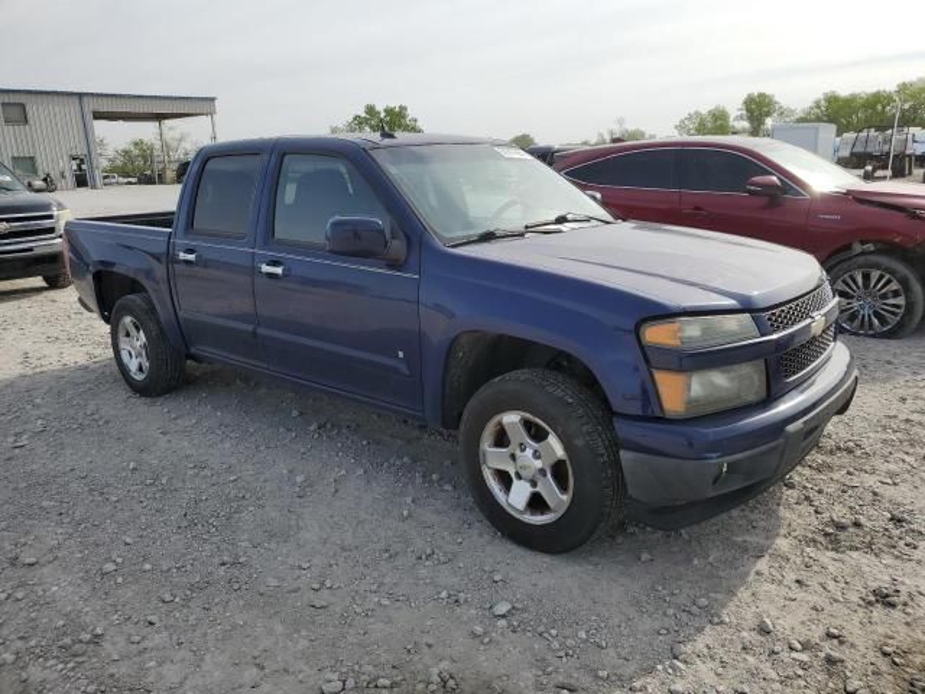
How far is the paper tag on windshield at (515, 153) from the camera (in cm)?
445.9
